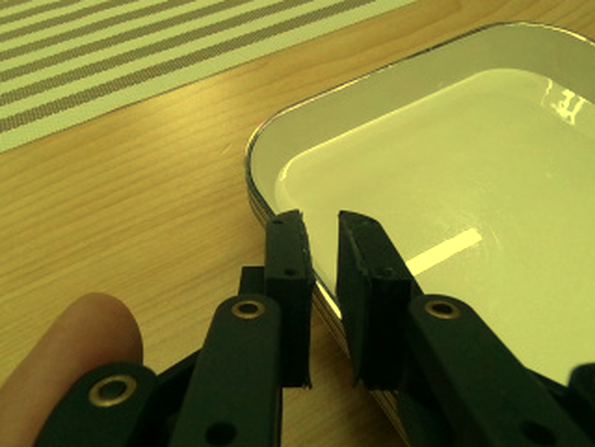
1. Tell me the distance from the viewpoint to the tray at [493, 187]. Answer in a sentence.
It's 16.0 centimeters away.
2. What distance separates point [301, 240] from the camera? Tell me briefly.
8.7 centimeters.
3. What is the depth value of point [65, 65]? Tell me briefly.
Close to 22.0 centimeters.
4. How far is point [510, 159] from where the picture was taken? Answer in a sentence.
The depth is 16.9 centimeters.
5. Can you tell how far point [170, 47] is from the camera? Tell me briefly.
22.9 centimeters.
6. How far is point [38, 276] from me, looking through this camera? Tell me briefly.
About 14.3 centimeters.
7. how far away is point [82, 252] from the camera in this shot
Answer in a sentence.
It's roughly 14.9 centimeters from the lens.
